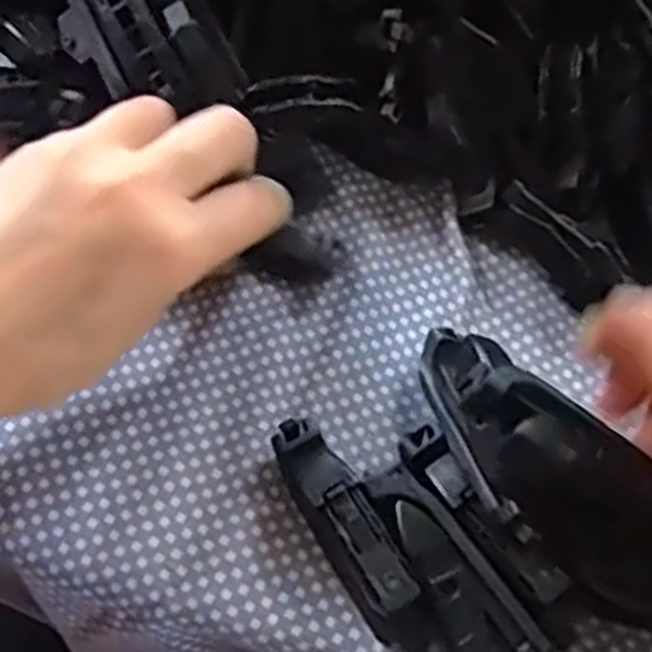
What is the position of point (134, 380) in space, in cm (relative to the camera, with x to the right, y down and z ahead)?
(-6.4, 1.8, 31.0)

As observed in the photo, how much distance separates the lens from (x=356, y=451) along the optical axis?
0.999 ft

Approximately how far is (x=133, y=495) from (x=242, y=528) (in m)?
0.036

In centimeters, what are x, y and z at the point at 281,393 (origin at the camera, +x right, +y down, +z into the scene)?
(-1.5, 2.2, 30.9)

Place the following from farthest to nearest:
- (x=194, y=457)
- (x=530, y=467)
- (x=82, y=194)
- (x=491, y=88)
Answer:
1. (x=491, y=88)
2. (x=194, y=457)
3. (x=530, y=467)
4. (x=82, y=194)

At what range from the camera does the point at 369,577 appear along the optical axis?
0.269 m

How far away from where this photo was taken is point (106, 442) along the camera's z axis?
0.984ft

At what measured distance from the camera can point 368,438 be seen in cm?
30.7

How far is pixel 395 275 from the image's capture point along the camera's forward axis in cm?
33.2

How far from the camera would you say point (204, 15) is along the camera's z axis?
31.0 cm

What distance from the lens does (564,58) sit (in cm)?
32.6

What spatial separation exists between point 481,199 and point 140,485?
15.6cm

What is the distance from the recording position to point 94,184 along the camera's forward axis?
0.813 feet

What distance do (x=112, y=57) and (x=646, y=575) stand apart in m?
0.241

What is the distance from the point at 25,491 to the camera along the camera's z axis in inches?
11.48

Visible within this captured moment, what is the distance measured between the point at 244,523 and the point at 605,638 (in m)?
0.115

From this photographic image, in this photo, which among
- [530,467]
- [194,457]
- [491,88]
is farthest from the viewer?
[491,88]

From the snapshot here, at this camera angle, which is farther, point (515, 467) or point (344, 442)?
point (344, 442)

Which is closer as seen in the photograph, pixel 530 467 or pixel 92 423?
pixel 530 467

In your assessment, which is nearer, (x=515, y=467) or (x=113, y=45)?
(x=515, y=467)

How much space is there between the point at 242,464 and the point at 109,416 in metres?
0.047

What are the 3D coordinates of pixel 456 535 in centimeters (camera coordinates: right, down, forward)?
(3.9, 6.2, 27.9)
